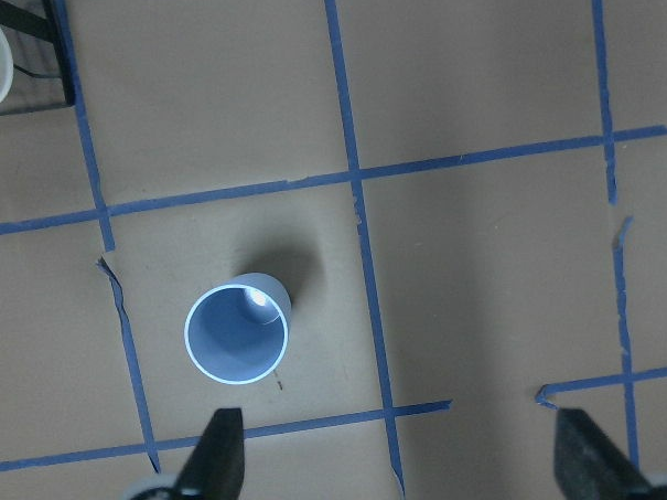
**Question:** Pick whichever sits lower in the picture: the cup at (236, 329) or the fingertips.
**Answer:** In the picture, the fingertips appear lower than the cup at (236, 329).

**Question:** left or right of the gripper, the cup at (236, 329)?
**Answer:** Left, as far as I can tell.

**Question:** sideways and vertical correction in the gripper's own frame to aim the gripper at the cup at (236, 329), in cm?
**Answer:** The gripper should go 12.8 centimetres to the left and 6.6 centimetres down.

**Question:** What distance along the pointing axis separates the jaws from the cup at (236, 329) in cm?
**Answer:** About 31.6 centimetres.

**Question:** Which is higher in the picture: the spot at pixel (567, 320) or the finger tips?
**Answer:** The spot at pixel (567, 320) is higher in the picture.

